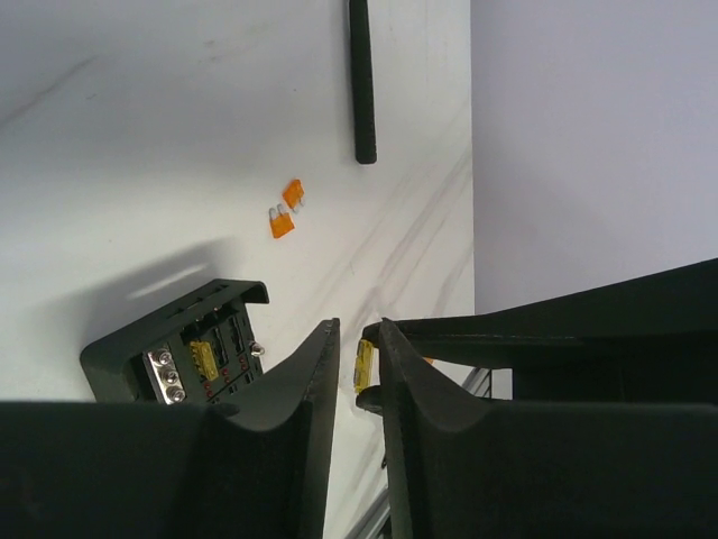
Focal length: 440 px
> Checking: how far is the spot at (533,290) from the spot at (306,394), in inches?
Approximately 26.0 inches.
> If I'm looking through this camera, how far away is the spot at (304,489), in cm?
Roughly 6.4 centimetres from the viewpoint.
